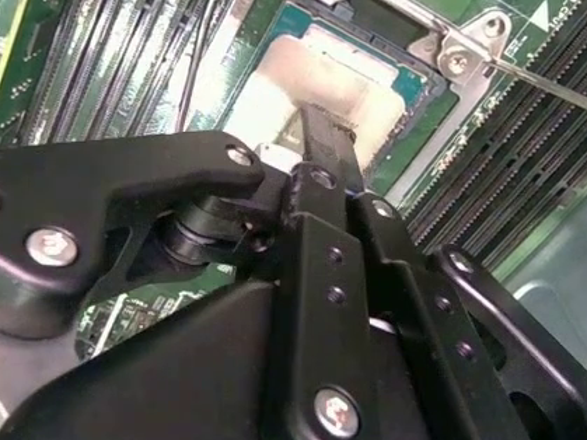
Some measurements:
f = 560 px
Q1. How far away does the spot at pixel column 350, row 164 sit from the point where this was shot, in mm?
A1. 141 millimetres

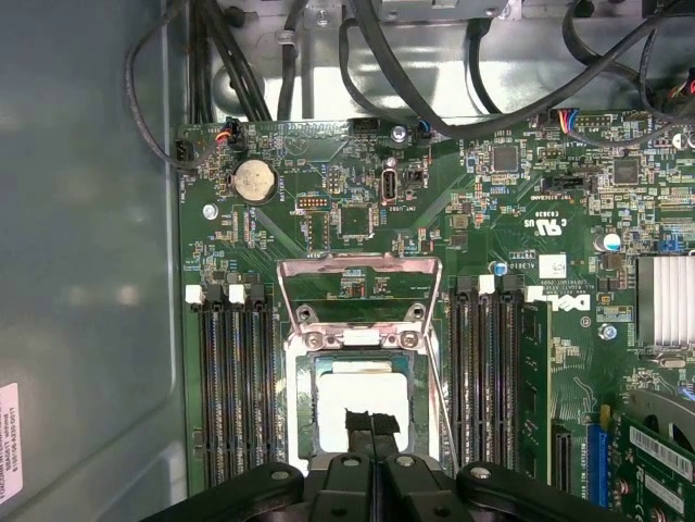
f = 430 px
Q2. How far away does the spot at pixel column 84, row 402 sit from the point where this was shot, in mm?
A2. 147 millimetres

